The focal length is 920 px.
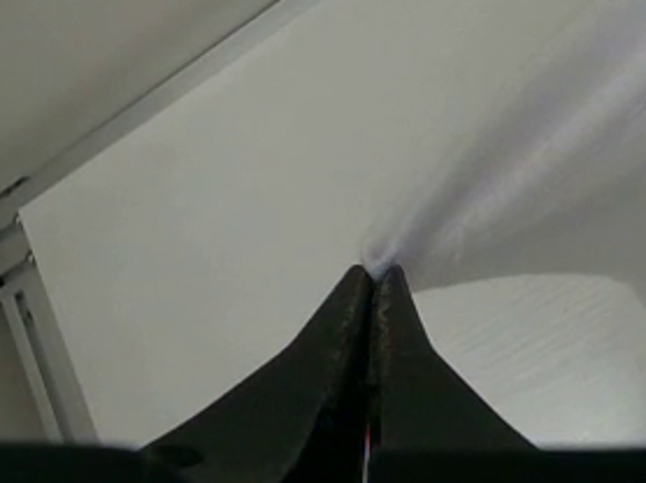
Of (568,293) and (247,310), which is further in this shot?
(247,310)

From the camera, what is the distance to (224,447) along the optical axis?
8.1 cm

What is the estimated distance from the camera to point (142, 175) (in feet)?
1.95

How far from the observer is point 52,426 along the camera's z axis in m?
0.61

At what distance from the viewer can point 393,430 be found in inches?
3.31

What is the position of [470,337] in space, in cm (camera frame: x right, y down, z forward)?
(7.8, 5.1, 48.2)

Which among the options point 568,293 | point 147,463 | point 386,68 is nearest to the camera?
point 147,463

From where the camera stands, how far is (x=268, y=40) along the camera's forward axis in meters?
0.57

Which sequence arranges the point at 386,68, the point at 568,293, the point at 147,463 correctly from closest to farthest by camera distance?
1. the point at 147,463
2. the point at 568,293
3. the point at 386,68

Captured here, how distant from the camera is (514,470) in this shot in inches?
1.33

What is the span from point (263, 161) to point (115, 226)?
110 mm

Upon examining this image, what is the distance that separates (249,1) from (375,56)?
0.10 m

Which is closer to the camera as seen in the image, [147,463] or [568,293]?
[147,463]

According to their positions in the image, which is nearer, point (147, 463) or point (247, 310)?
point (147, 463)

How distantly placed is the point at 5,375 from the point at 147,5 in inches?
10.51

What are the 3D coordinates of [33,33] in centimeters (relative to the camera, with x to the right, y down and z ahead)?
(-16.1, -11.7, 52.0)

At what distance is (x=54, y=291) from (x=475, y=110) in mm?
296

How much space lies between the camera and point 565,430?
45.3 centimetres

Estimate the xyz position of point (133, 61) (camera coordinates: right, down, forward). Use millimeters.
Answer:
(-119, -115, 585)

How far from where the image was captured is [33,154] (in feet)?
2.06

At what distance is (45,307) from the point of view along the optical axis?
0.62 metres

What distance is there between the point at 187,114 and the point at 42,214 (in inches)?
4.80

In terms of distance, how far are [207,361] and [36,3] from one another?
0.732ft
